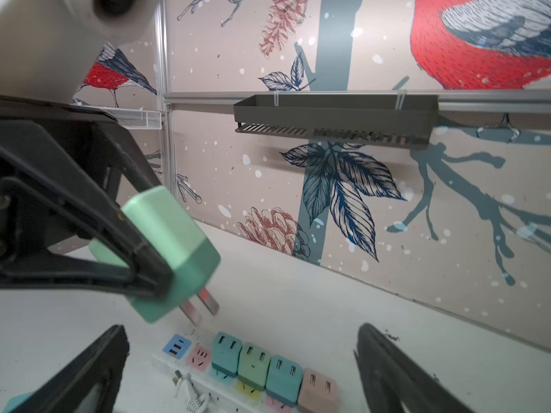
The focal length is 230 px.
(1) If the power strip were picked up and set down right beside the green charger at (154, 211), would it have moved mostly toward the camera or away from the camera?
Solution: toward the camera
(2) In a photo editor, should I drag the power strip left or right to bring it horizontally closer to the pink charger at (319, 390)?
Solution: right
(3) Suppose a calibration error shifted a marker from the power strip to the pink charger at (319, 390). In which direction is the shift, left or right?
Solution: right
